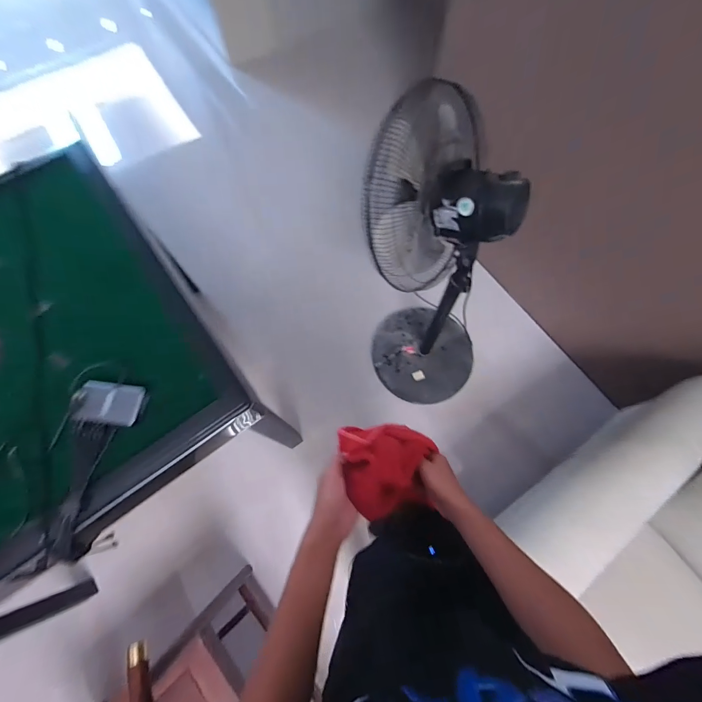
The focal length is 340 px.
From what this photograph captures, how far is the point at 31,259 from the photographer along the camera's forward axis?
2.537ft

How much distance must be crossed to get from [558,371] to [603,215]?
2.048 feet

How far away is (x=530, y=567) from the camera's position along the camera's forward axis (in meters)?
0.419

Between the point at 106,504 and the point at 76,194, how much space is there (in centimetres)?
78.5

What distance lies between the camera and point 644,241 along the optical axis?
104.0 cm

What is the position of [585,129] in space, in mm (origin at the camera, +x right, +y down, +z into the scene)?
(820, -776, 1191)

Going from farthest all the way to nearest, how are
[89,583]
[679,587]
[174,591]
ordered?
[174,591]
[89,583]
[679,587]

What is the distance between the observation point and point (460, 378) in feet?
4.834

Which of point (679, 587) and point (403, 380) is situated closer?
point (679, 587)

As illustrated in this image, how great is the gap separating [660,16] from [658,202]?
56.9cm

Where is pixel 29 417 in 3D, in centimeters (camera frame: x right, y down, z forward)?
(-68.5, 14.2, 72.7)

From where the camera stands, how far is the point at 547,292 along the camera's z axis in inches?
59.51

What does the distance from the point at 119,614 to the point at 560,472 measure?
5.405 feet

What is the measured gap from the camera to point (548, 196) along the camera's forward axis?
1.436 metres

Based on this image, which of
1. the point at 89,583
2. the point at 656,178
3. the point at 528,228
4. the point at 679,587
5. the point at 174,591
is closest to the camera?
the point at 679,587

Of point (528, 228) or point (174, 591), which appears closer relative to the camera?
point (174, 591)

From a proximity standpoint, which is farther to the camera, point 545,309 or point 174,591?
point 545,309

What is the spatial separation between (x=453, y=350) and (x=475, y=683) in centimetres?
129.6

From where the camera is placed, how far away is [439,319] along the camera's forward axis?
1.219m

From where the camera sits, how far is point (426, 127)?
820mm

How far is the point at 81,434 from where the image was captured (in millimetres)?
660

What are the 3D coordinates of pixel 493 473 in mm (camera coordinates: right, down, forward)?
(655, 563, 1567)

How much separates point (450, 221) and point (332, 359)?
95.8 cm
